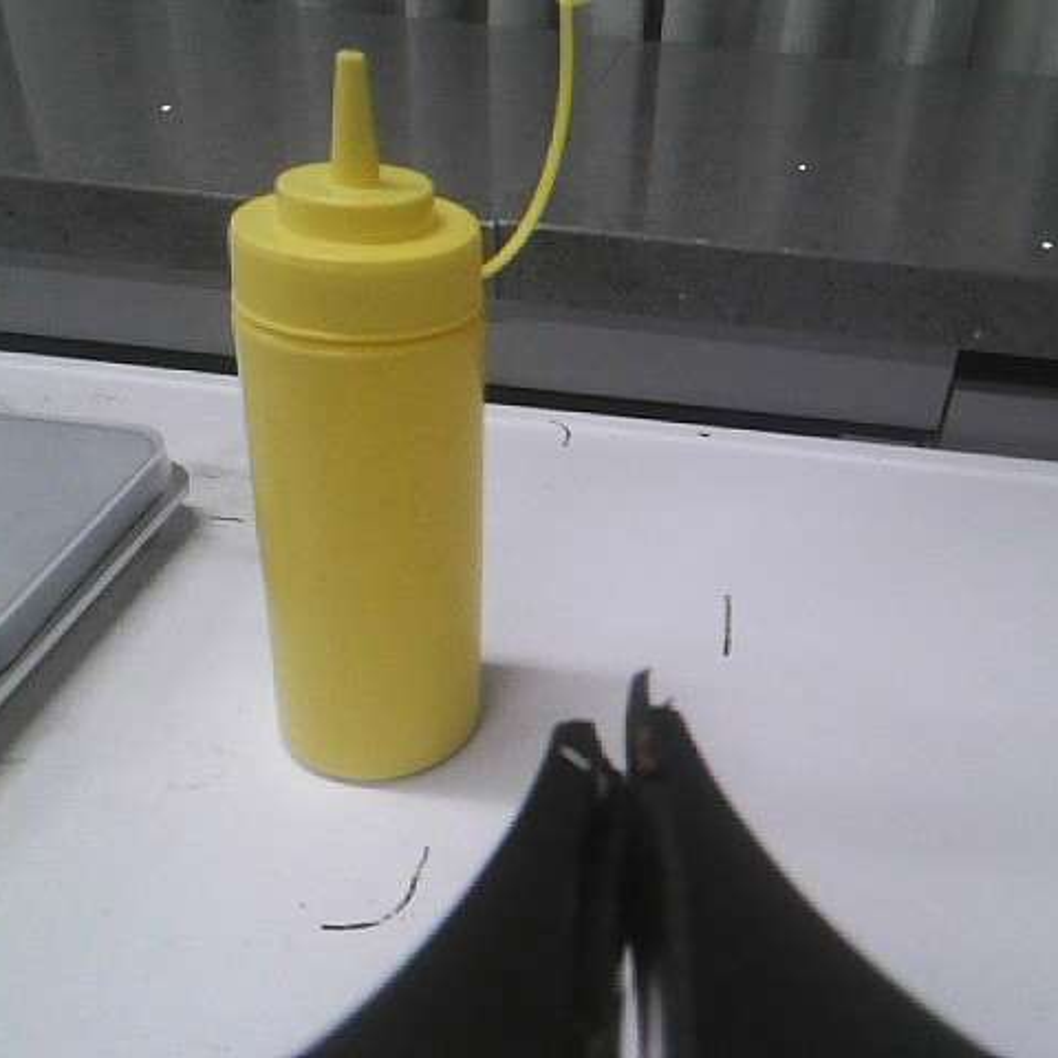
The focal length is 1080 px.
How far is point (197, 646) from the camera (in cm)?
37.7
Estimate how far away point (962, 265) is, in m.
0.494
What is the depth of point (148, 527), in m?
0.403
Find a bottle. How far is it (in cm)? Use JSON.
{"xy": [355, 265], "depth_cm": 24.6}
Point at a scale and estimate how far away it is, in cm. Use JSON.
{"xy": [27, 508], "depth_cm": 37.9}
